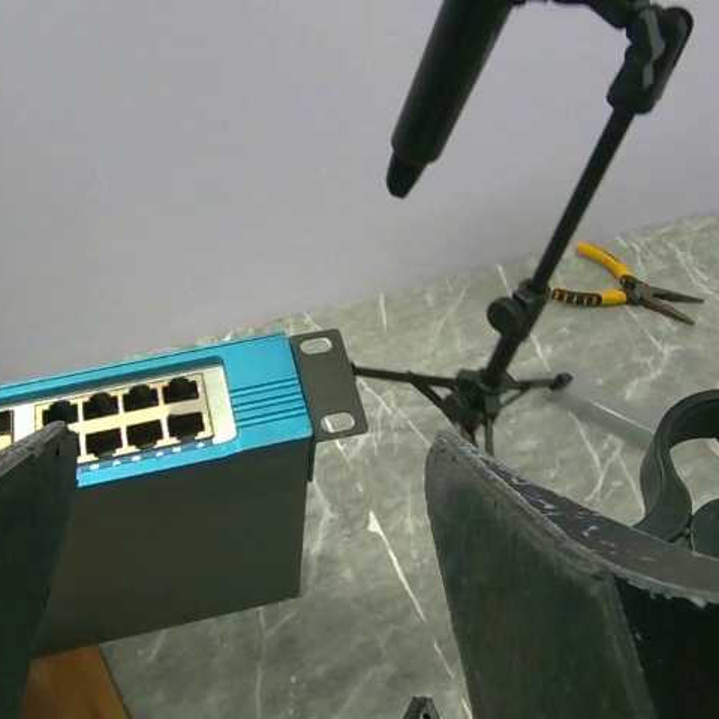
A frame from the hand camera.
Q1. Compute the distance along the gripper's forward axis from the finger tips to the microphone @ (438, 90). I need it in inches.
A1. 8.6 in

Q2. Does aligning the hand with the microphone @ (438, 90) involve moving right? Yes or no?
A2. Yes

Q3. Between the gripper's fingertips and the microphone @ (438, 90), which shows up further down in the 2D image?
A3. The gripper's fingertips

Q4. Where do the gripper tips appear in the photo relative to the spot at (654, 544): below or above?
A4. Above

